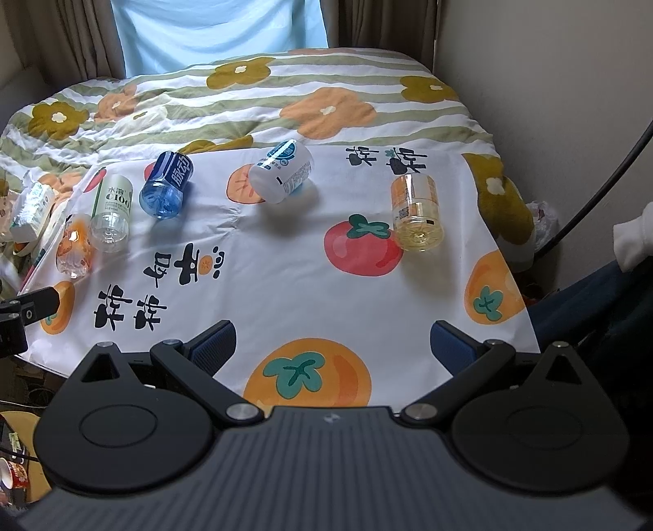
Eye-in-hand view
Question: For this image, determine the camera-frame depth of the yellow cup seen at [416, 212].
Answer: Depth: 326 mm.

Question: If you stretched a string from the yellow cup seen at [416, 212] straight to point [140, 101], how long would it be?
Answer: Best guess: 1254 mm.

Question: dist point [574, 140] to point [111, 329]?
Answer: Just about 1000 mm.

